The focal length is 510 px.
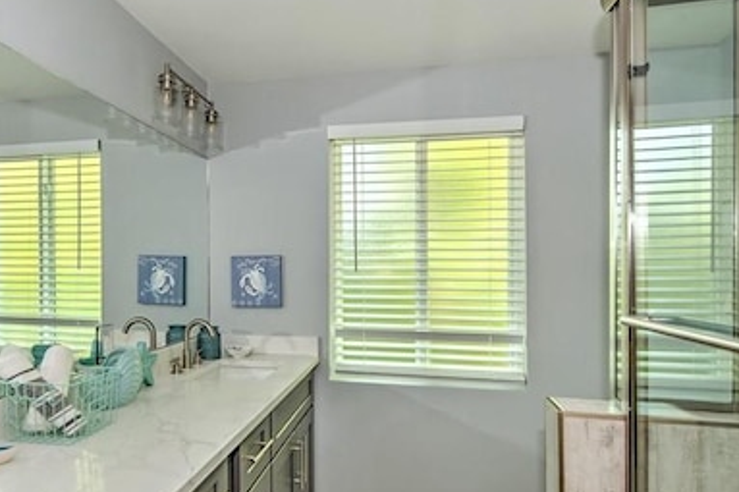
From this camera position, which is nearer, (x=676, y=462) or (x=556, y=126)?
(x=676, y=462)

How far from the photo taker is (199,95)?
240 cm

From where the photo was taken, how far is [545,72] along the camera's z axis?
265cm

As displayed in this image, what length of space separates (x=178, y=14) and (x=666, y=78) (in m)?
1.70

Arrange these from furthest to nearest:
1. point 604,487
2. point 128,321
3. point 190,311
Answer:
point 190,311
point 128,321
point 604,487

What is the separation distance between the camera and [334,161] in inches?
107

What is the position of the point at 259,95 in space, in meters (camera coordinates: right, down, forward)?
(-0.62, -0.82, 2.74)

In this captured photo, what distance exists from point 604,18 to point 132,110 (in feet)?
6.45

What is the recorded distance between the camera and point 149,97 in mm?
2071

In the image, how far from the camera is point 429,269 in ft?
8.77

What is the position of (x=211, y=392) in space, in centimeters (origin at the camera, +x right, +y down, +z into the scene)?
(-61, 56, 184)

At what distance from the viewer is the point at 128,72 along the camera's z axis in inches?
74.9

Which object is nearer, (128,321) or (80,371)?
(80,371)

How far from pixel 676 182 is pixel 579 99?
1.17 m

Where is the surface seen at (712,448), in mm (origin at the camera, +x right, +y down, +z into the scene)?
(936, 571, 1555)

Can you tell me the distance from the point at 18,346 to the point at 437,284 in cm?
190

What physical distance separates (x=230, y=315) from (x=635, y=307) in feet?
6.22

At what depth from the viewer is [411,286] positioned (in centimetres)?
268

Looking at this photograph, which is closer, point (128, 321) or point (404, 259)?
point (128, 321)

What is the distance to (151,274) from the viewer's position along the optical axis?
2255 mm

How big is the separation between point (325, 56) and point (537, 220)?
1.30 meters

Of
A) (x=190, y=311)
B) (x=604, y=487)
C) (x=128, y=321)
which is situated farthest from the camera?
(x=190, y=311)

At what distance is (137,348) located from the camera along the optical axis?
1.85m
